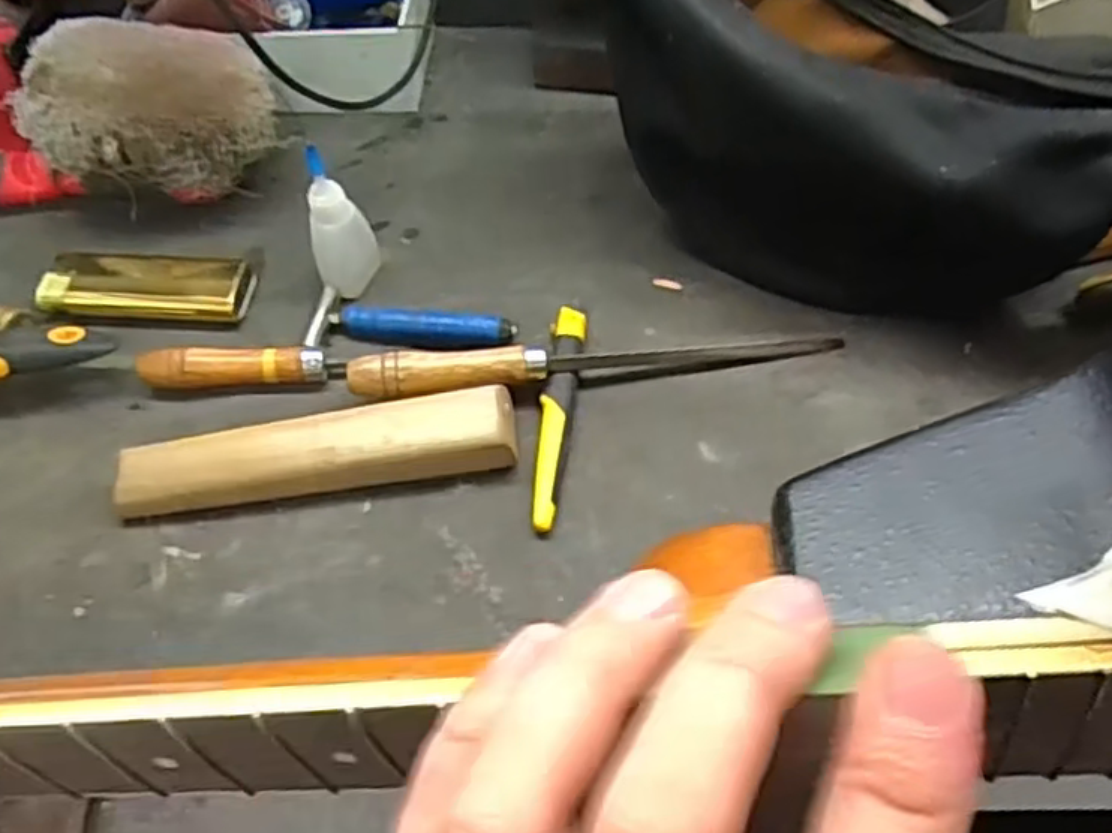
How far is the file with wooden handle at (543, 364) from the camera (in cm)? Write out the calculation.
Opposite edges: (345, 367), (840, 349)
True size across the line of sight ≈ 23.6 cm
Size in pixels = √((840 - 345)² + (367 - 349)²) = 495 px
Focal length ≈ 920 px
Distance = focal length · true size / size in pixels = 920 · 23.6 / 495 = 43.9 cm
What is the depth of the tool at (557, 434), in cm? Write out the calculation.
Opposite edges: (574, 305), (533, 531)
True size across the line of sight ≈ 10.7 cm
Size in pixels = √((574 - 533)² + (531 - 305)²) = 230 px
Distance = focal length · true size / size in pixels = 920 · 10.7 / 230 = 42.8 cm
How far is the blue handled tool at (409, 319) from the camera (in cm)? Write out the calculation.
Opposite edges: (308, 323), (516, 327)
True size across the line of sight ≈ 10.5 cm
Size in pixels = √((516 - 308)² + (327 - 323)²) = 208 px
Distance = focal length · true size / size in pixels = 920 · 10.5 / 208 = 46.4 cm
